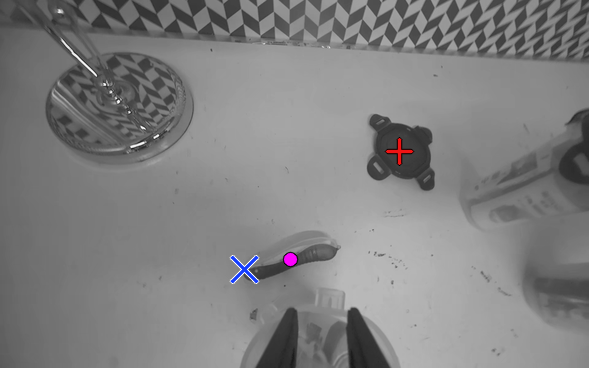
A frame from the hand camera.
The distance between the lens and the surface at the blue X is 23.1 centimeters.
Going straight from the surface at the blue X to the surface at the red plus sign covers 25.8 centimeters.
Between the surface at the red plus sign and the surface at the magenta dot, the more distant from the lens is the surface at the red plus sign.
